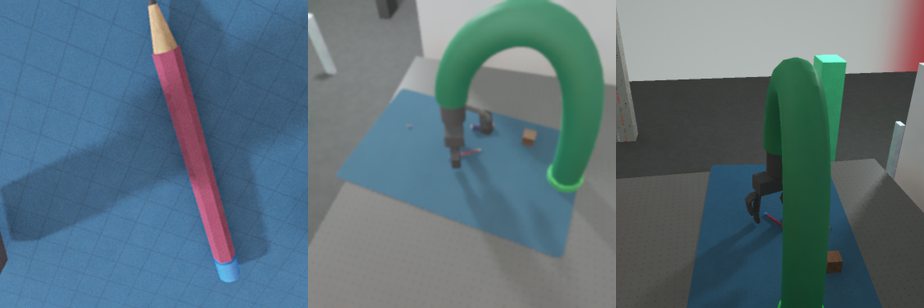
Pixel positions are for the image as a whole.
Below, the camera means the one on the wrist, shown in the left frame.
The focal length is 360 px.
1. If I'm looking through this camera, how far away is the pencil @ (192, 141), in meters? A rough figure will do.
~0.11 meters.
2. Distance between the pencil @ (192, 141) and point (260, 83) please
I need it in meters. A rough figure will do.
~0.03 meters.
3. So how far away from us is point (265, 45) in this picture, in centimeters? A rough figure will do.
~10 centimeters.
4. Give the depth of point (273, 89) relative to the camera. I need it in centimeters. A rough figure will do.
~11 centimeters.
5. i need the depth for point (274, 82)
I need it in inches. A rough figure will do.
~4 inches.
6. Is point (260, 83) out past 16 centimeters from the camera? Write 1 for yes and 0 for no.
0
